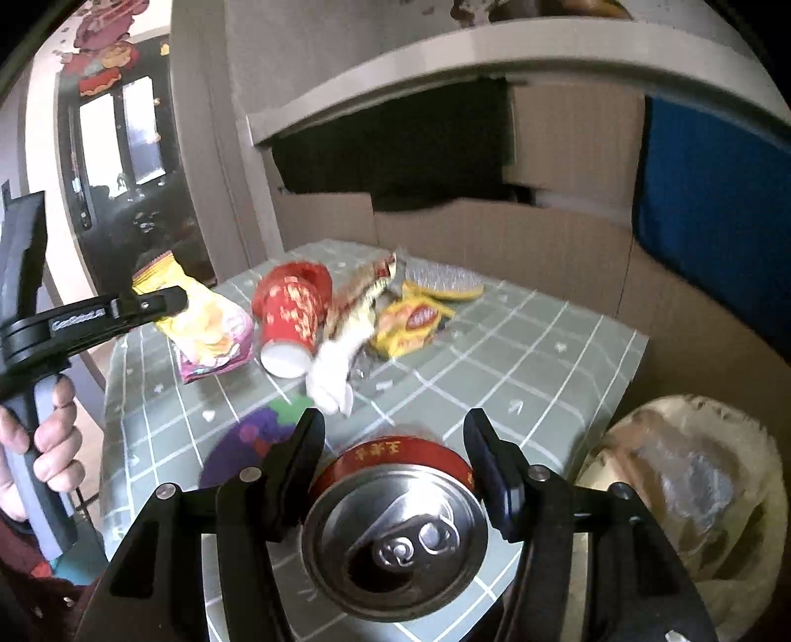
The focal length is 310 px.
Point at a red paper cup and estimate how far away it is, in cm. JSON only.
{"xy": [292, 311], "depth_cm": 27.6}
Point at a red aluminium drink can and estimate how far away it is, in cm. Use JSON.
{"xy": [396, 534], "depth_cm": 7.1}
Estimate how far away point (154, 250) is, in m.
1.130
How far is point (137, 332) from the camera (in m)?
0.396
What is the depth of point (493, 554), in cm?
13.7
